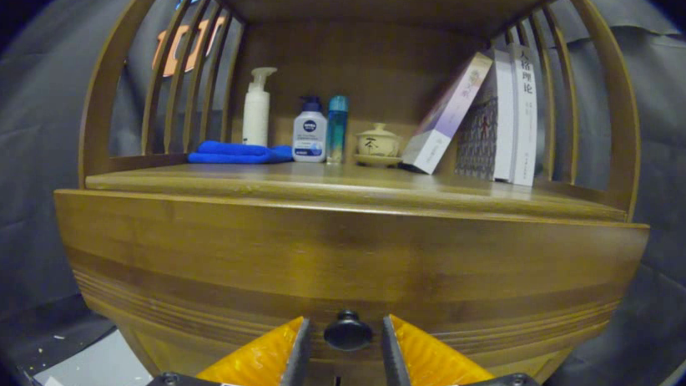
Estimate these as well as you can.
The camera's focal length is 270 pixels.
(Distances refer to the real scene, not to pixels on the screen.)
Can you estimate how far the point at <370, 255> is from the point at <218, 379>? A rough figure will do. 4 in
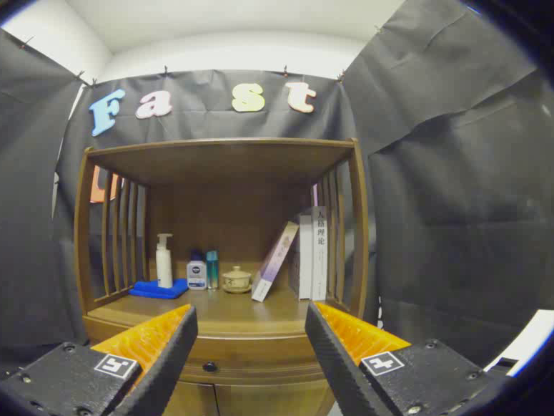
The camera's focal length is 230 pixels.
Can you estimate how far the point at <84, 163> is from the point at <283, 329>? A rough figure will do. 22 in
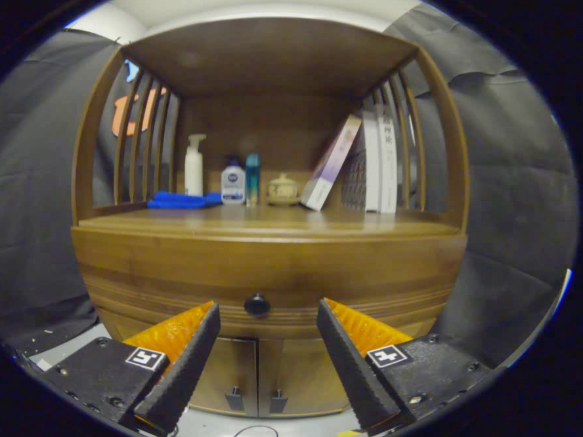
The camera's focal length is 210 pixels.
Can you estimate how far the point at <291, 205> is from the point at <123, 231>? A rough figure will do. 15 in
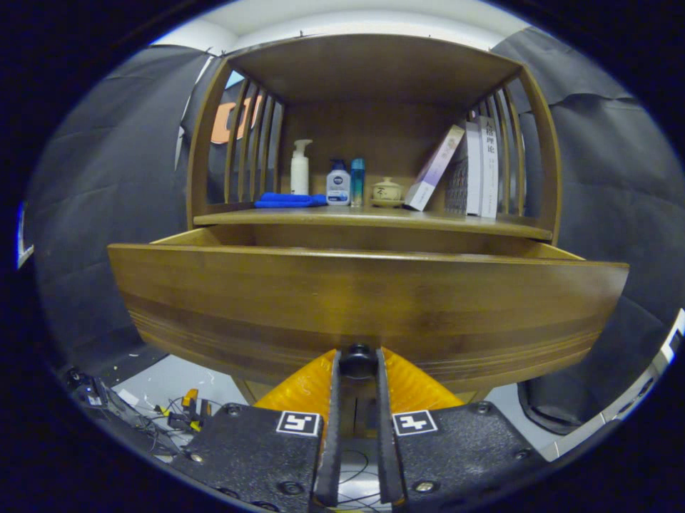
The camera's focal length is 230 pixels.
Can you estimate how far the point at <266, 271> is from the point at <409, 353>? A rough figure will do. 5 in
